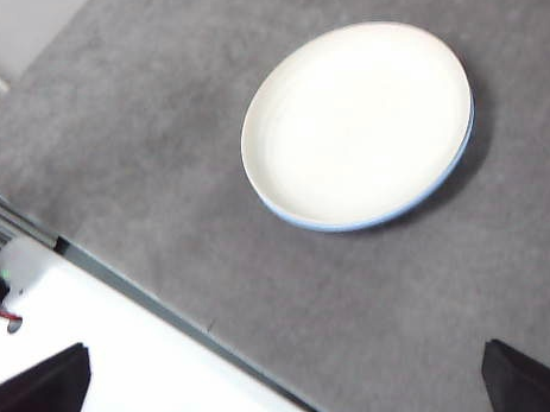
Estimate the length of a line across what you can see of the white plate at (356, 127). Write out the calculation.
Real span ≈ 20.1 cm
Opposite edges: (251, 184), (462, 69)
Span in pixels = sqrt((462 - 251)^2 + (184 - 69)^2) = 240 px
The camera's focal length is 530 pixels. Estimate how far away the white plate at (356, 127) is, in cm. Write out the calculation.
Distance from the camera = focal length * real span / span in pixels = 530 * 20.1 / 240 = 44.4 cm
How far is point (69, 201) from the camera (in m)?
0.605
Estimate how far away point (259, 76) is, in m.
0.584
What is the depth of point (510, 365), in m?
0.108
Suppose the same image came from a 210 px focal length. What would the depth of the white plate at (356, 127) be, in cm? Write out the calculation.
Distance from the camera = focal length * real span / span in pixels = 210 * 20.1 / 240 = 17.6 cm
